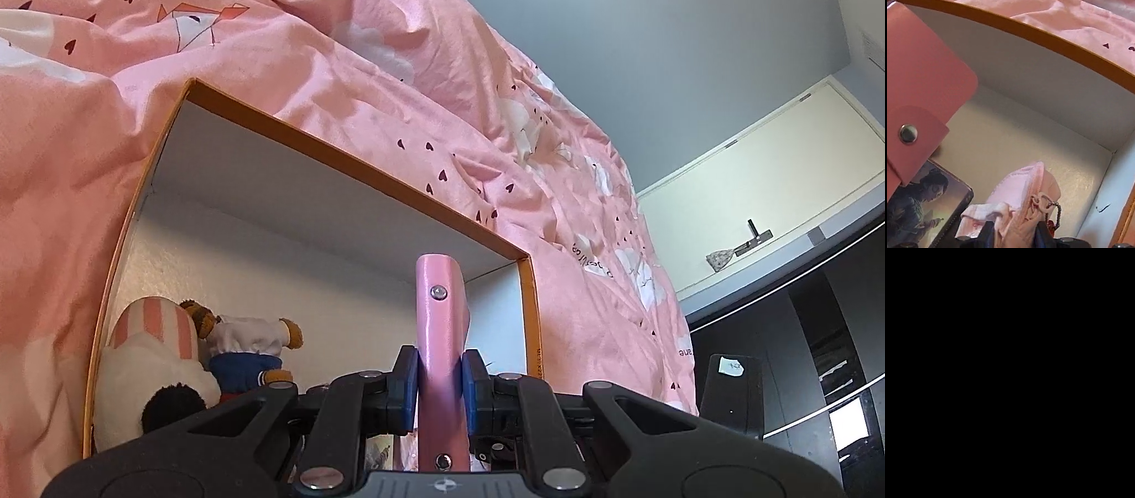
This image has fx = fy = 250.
**Question:** Guess how far the spot at pixel column 1043, row 106 is from the lens. Measure in inches.
**Answer:** 10.4 inches

**Question:** Estimate the distance between the camera and the spot at pixel column 962, row 14. Measure in inches.
**Answer:** 8.9 inches

**Question:** In the actual world, the spot at pixel column 1043, row 106 is how far from the spot at pixel column 1056, row 53? Measure in inches.
**Answer:** 2.7 inches

**Question:** Give an estimate of the distance between the spot at pixel column 962, row 14 and the spot at pixel column 1059, row 8. Measure in inches.
**Answer:** 8.1 inches

